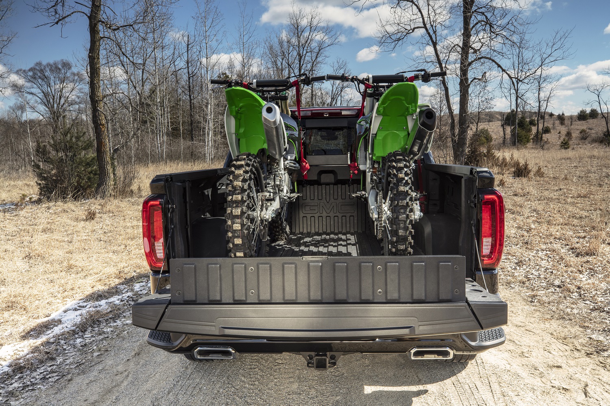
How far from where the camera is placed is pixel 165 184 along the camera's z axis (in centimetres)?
236

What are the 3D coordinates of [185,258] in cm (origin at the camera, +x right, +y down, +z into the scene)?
(-63, 29, 199)

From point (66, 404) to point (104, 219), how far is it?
682 centimetres

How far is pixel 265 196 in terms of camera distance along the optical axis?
3039mm

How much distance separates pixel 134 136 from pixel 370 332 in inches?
464

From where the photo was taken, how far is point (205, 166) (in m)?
20.5

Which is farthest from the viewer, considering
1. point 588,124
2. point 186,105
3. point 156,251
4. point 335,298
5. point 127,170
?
point 588,124

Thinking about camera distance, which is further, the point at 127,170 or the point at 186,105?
the point at 186,105

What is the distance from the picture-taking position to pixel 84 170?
10828 millimetres

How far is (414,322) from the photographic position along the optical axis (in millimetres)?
1896

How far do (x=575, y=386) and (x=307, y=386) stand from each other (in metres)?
1.78

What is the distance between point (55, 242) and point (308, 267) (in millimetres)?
6513

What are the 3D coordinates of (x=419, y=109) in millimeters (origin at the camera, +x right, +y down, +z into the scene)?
(929, -753, 3084)

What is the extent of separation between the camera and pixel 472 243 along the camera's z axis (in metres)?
2.35

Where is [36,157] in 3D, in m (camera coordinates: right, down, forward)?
(-7.69, -1.32, 10.93)

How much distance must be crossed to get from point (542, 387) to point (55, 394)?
3314 millimetres

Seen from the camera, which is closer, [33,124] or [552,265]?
[552,265]

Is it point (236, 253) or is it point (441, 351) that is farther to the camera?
point (236, 253)

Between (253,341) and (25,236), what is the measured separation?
23.6ft

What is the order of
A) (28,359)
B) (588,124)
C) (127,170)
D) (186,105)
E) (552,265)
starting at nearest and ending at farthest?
(28,359)
(552,265)
(127,170)
(186,105)
(588,124)

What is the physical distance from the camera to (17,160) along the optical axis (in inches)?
1115

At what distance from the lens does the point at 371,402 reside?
94.1 inches

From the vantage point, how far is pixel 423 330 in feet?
6.21
